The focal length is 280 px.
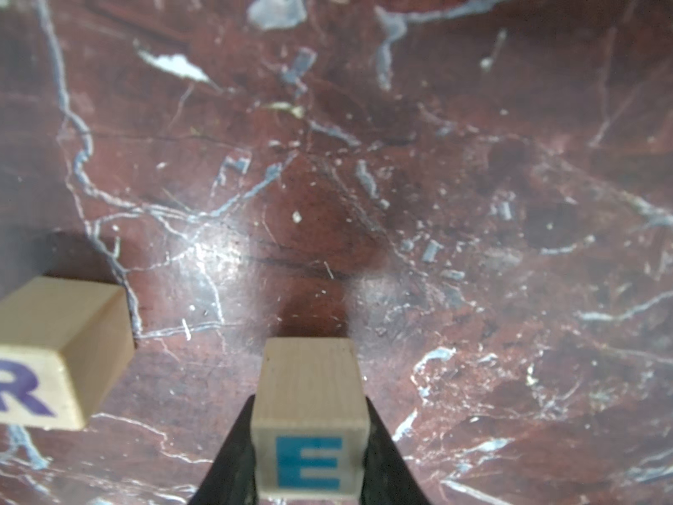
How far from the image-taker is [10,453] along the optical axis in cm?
12.3

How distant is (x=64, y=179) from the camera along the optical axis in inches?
2.93

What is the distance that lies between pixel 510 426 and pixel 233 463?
0.127 meters

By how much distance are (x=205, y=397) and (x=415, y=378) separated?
0.088 m

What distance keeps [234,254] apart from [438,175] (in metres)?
0.066

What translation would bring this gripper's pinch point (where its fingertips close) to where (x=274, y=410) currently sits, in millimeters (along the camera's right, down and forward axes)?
(-7, -12, -24)

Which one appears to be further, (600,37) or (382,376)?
(382,376)

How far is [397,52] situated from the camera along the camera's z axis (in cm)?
7.1

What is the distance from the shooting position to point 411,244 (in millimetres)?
94

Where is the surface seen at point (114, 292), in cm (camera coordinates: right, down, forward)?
(-7.3, 1.2, 8.6)

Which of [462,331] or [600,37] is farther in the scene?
[462,331]

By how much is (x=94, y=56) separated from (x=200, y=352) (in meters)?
0.092

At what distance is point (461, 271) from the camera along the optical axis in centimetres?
10.0

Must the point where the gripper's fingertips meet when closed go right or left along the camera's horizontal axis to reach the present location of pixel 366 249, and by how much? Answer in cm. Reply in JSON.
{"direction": "right", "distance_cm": 1.9}

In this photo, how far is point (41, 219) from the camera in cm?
7.8

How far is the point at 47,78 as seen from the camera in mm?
64

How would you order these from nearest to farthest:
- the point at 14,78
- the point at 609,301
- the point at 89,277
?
the point at 14,78
the point at 89,277
the point at 609,301

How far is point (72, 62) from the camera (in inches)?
2.49

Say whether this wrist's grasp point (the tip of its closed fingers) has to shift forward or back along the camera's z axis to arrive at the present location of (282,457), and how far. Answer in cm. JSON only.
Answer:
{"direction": "back", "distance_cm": 2.3}

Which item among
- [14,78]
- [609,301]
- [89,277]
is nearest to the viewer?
[14,78]

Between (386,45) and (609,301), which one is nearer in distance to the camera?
(386,45)

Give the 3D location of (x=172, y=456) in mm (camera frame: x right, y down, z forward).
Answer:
(-80, 93, 132)

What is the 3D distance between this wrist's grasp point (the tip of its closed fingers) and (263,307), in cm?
3.6

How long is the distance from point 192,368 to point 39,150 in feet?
0.274

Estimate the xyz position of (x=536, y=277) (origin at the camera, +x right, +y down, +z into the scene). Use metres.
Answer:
(0.066, 0.008, 0.103)

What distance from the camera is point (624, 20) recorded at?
0.240 feet

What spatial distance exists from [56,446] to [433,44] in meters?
0.213
